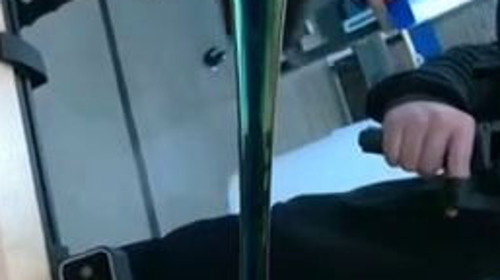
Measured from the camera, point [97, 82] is 96.3 inches away.
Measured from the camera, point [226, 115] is 144.6 inches away.
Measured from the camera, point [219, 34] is 159.8 inches away.
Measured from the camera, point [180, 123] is 119.1 inches away.
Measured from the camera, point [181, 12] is 144.1 inches away.
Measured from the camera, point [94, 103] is 92.4 inches away.
